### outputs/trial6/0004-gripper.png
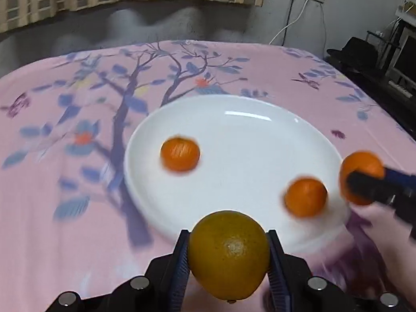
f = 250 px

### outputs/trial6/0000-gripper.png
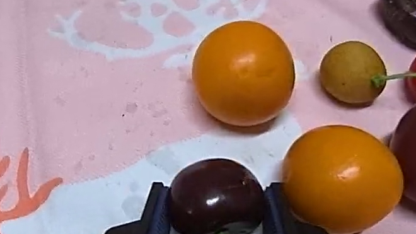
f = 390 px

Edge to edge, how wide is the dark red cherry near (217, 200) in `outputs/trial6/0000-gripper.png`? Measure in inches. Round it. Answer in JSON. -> {"result_in": 1}
